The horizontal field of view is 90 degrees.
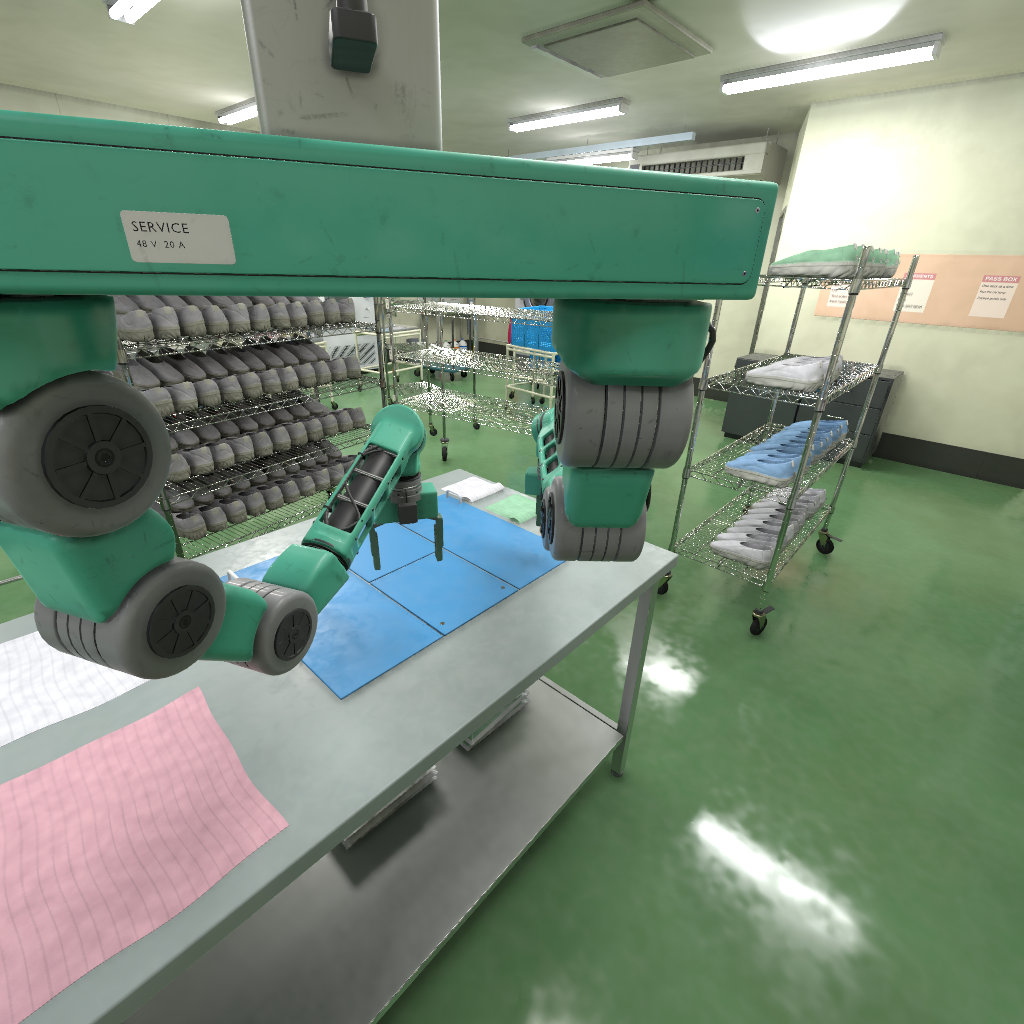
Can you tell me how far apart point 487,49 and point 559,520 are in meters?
4.129

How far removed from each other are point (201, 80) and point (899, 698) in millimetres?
6237

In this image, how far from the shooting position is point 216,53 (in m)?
3.577

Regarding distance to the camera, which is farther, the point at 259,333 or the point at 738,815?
the point at 259,333

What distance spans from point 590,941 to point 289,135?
166.1 cm

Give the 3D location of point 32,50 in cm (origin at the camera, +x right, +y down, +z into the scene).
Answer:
(-339.0, -326.3, 362.8)

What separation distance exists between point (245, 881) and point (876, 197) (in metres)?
5.666

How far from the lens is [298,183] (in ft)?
0.926

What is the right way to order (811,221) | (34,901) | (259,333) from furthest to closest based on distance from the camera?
(811,221)
(259,333)
(34,901)

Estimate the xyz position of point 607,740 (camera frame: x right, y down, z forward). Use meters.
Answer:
(0.296, 0.707, 1.589)

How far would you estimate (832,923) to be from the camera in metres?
1.336

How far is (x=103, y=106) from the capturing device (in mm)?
4876

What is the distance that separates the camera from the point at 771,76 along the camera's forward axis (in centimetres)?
350.5

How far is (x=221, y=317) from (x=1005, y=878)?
3.221m

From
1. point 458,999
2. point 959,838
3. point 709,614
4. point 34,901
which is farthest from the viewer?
point 709,614

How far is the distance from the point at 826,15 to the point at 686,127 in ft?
8.550

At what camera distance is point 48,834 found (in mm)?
656

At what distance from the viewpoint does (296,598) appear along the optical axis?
23.64 inches

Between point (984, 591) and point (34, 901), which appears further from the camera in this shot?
point (984, 591)

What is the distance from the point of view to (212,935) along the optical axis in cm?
57.5

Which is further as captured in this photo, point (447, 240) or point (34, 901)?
point (34, 901)

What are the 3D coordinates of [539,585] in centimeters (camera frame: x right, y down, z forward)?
(6.4, 17.1, 119.2)

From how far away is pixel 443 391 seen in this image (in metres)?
4.066
